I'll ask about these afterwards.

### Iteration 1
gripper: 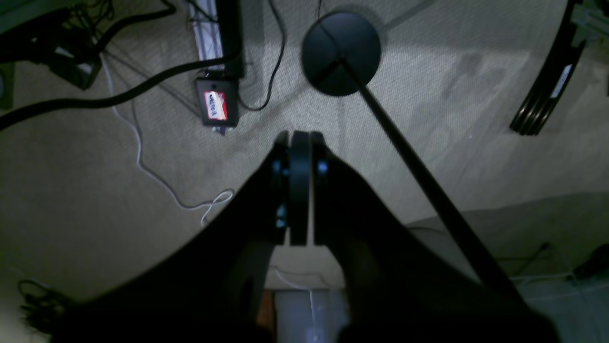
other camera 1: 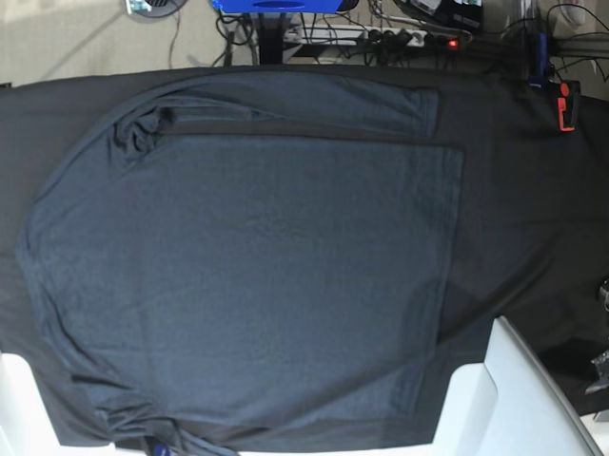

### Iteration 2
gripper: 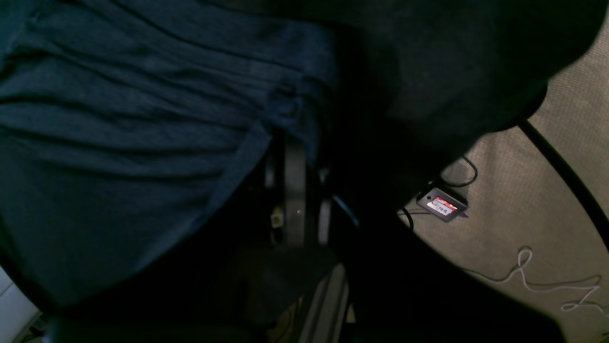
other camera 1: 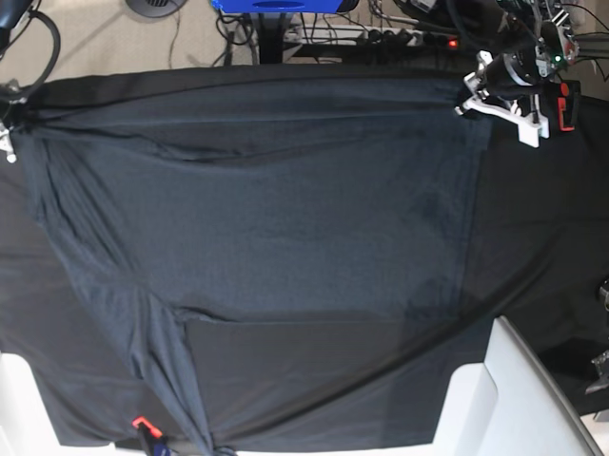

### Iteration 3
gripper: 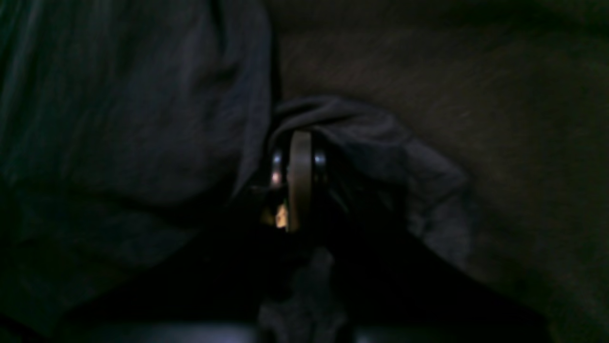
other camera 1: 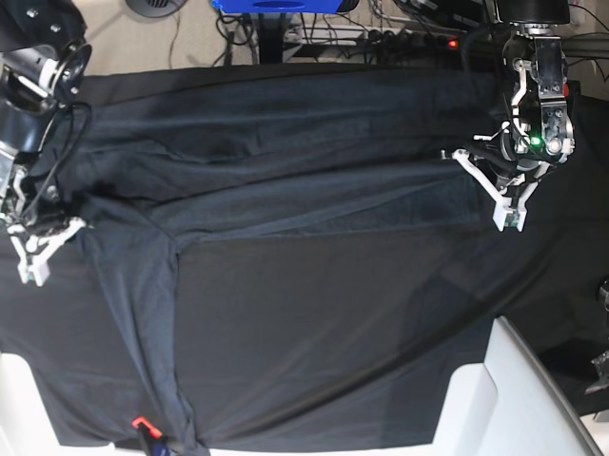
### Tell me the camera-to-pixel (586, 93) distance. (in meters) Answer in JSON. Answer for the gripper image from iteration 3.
{"result_m": 0.106}

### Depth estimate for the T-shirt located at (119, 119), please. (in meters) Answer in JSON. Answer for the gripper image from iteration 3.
{"result_m": 0.120}

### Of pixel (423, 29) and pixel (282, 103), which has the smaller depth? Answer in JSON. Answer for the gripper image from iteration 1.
{"result": "pixel (423, 29)"}

